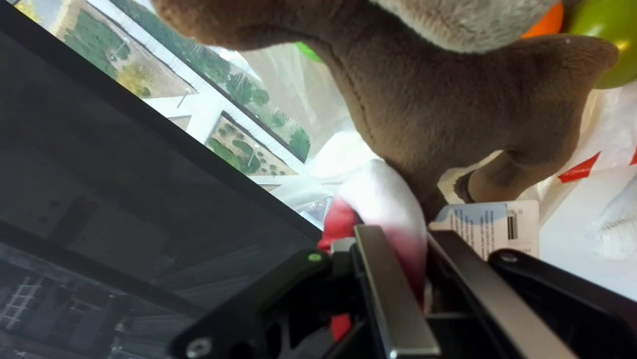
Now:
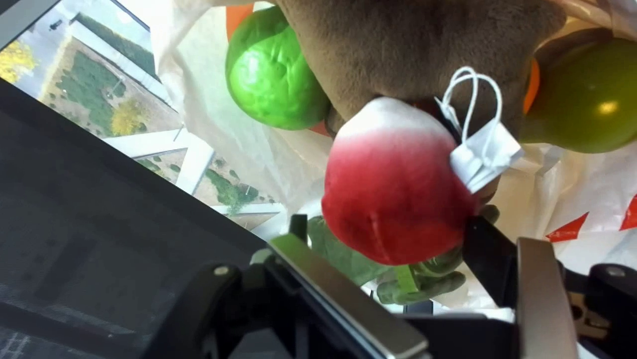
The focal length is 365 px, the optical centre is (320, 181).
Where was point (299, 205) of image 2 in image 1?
[326, 136]
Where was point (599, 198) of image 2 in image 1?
[611, 138]
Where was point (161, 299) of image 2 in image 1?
[169, 254]
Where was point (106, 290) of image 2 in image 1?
[116, 242]
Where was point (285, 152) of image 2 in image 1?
[318, 85]
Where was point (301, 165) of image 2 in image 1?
[333, 99]
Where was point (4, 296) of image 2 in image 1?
[20, 240]
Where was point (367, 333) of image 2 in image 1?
on the gripper
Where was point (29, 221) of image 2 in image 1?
[43, 169]
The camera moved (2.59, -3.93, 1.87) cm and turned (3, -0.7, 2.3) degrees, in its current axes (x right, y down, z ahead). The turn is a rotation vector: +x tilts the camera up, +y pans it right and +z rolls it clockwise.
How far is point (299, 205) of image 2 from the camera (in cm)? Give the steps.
Match in image 1: (326, 136)
Lens distortion: small
Corrected for the turn = (326, 136) rotated by (-3, 0.7, -2.3) degrees = (329, 155)
Disparity in y = 155 - 205 = -50 px
Pixels from centre = 155 - 181 = -26 px
Depth = (focal length * move down - pixels from centre * move ahead) / disparity = (365 * (-3.93) - (-26) * 1.87) / (-50) = (-1434.45 - (-48.62)) / (-50) = -1385.83 / (-50) = 27.7 cm
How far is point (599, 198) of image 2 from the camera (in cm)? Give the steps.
Match in image 1: (611, 138)
Lens distortion: small
Corrected for the turn = (611, 138) rotated by (-3, 0.7, -2.3) degrees = (615, 145)
Disparity in y = 145 - 198 = -53 px
Pixels from centre = 145 - 181 = -36 px
Depth = (focal length * move down - pixels from centre * move ahead) / disparity = (365 * (-3.93) - (-36) * 1.87) / (-53) = (-1434.45 - (-67.32)) / (-53) = -1367.13 / (-53) = 25.8 cm
